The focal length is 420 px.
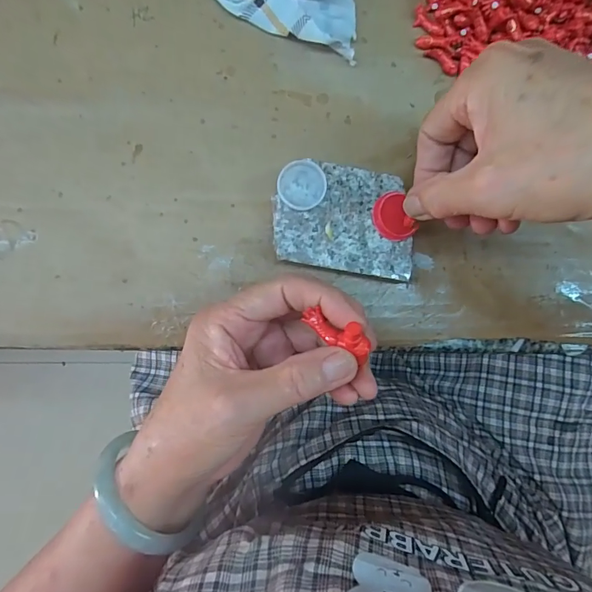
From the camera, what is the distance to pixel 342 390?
200mm

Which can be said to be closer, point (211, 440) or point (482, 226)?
point (211, 440)

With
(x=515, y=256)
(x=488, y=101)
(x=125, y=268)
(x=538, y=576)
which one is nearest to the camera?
(x=488, y=101)

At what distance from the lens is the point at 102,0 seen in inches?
9.62

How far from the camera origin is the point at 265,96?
0.841 feet

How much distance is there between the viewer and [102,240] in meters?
0.243

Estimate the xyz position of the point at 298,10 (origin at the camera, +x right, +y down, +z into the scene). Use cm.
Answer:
(0.1, -16.9, 24.9)

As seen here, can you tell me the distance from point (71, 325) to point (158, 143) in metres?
0.116

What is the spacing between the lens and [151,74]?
24.7 cm

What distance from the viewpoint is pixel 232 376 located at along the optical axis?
0.620 ft

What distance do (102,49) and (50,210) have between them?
0.320 feet

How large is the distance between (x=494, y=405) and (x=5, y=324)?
0.390 metres

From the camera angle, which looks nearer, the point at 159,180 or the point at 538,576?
the point at 538,576

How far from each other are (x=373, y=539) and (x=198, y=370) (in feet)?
0.376

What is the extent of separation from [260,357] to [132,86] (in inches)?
6.82

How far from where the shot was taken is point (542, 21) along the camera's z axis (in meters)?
0.257

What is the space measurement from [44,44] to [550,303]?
0.348 meters

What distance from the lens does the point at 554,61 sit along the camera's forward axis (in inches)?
6.16

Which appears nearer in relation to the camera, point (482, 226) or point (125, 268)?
point (482, 226)

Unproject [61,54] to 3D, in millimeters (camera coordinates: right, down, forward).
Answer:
(-135, -138, 242)

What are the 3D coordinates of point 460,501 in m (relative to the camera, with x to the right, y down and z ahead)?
(0.126, 0.157, 0.323)

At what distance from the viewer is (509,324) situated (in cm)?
27.9

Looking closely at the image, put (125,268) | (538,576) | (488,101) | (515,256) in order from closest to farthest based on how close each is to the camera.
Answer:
(488,101) → (538,576) → (125,268) → (515,256)
